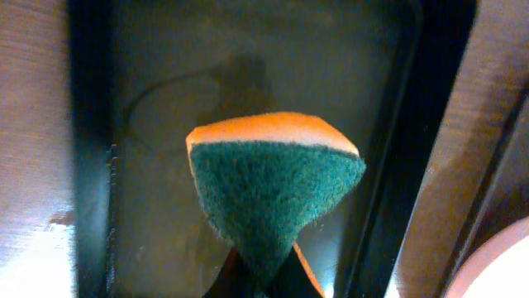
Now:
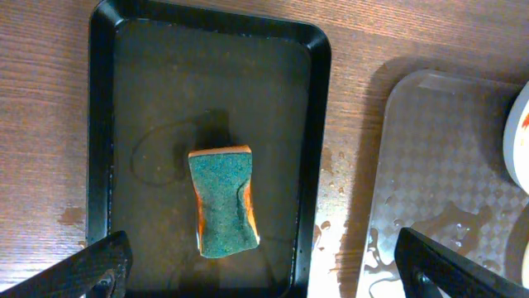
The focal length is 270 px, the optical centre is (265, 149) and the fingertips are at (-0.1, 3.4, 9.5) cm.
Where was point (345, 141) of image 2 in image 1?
[443, 149]
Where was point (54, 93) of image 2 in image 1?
[33, 49]
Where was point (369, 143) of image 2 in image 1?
[478, 153]
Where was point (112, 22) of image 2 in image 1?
out of view
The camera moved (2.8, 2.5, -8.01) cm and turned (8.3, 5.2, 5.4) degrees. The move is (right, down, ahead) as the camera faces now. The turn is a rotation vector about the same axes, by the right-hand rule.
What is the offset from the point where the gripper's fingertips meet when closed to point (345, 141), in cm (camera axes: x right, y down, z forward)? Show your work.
Same point in image 1: (443, 149)
Lens distortion: small
Corrected for the turn = (443, 149) rotated by (-8.3, -5.2, -5.4) degrees = (412, 172)
Shift in x = 412 - 345 = 67 px
Pixels from centre = 412 - 265 = 147 px
Depth = (focal length * move right - pixels from centre * move ahead) / shift = (270 * 2.8 - 147 * (-8.01)) / 67 = (756 - (-1177.47)) / 67 = 1933.47 / 67 = 28.9 cm
Right of the camera = (x - centre x) * depth / focal length = (345 - 265) * 28.9 / 270 = 8.6 cm
Down from the camera = (y - centre y) * depth / focal length = (141 - 149) * 28.9 / 270 = -0.9 cm
Offset = (right, down, depth) - fingertips = (8.6, -0.9, 28.9) - (-0.1, 3.4, 9.5) = (8.7, -4.3, 19.4) cm
Would the fingertips close on that exact spot? no
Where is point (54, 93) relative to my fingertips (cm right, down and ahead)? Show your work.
Same point in image 1: (33, 49)
Lens distortion: small
Corrected for the turn = (33, 49) rotated by (-8.3, -5.2, -5.4) degrees = (-10, 109)
Shift in x = -10 - 54 = -64 px
Pixels from centre = -10 - 265 = -275 px
Depth = (focal length * move right - pixels from centre * move ahead) / shift = (270 * 2.8 - (-275) * (-8.01)) / (-64) = (756 - 2202.75) / (-64) = -1446.75 / (-64) = 22.6 cm
Right of the camera: about -18.0 cm
Down from the camera: about -4.7 cm
Offset = (right, down, depth) - fingertips = (-18.0, -4.7, 22.6) - (-0.1, 3.4, 9.5) = (-17.9, -8.1, 13.1) cm
Would the fingertips close on that exact spot? no
